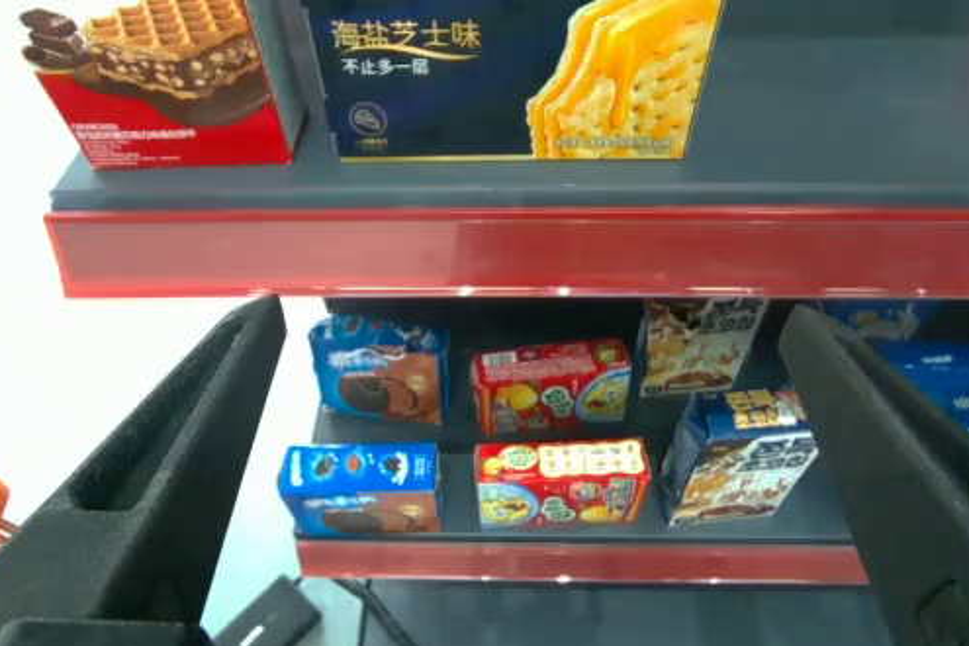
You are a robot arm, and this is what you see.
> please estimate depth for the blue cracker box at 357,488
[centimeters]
57.4
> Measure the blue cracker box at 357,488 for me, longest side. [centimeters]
13.9
